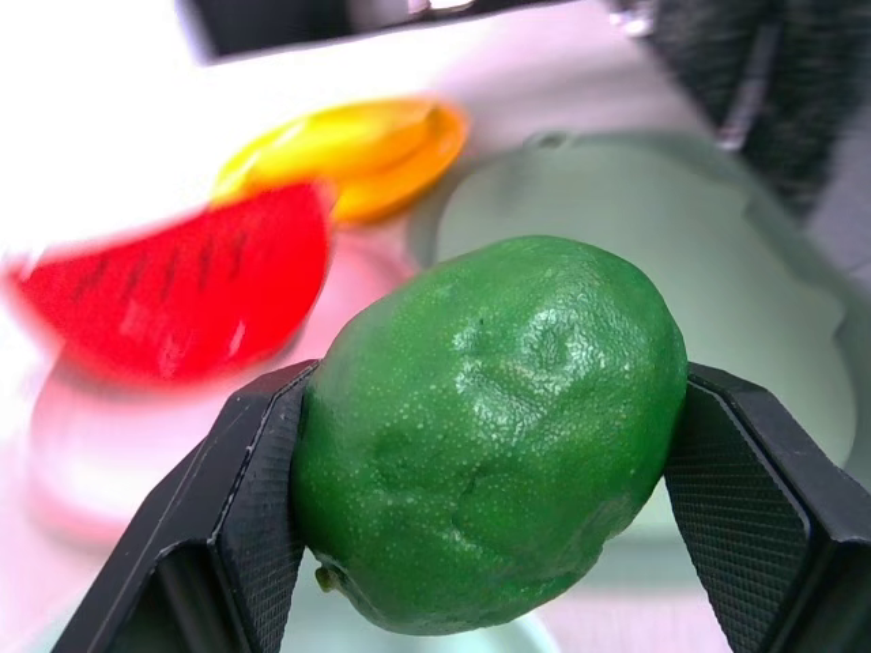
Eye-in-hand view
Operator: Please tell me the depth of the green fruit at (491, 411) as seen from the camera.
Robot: The depth is 0.070 m.
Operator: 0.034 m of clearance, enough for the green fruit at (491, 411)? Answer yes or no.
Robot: No.
